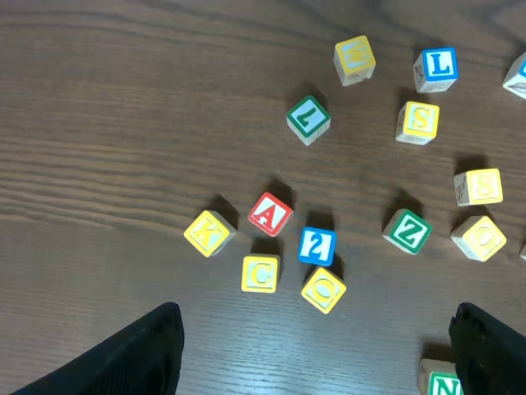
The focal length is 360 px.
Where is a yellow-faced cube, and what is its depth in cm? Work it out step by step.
Location: (324, 286)
Endpoints: (309, 279), (338, 301)
Size in pixels = √((338 - 309)² + (301 - 279)²) = 36 px
True size ≈ 3.1 cm
Distance from the camera = focal length × true size / size in pixels = 360 × 3.1 / 36 = 31.0 cm
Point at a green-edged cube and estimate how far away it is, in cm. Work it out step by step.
Location: (307, 115)
Endpoints: (296, 105), (321, 134)
Size in pixels = √((321 - 296)² + (134 - 105)²) = 38 px
True size ≈ 3.3 cm
Distance from the camera = focal length × true size / size in pixels = 360 × 3.3 / 38 = 31.3 cm
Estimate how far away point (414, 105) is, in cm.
32.0
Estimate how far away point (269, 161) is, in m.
0.35
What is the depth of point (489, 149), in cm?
34.7
